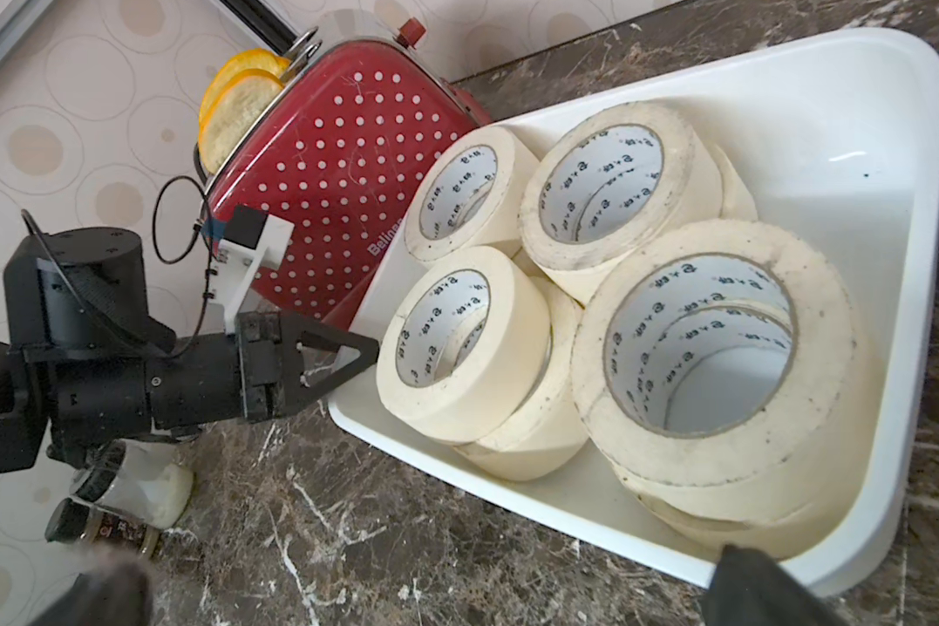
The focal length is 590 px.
Operator: If someone said the camera shows the top art tape roll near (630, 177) on the gripper's left, would you agree or disagree?
Robot: disagree
Operator: Viewing this photo upside down, on which side of the red dotted toaster does the top art tape roll appear: left or right?
Robot: left
Operator: Sweeping right in the camera image, does the gripper travel toward or away from the red dotted toaster?
Robot: away from
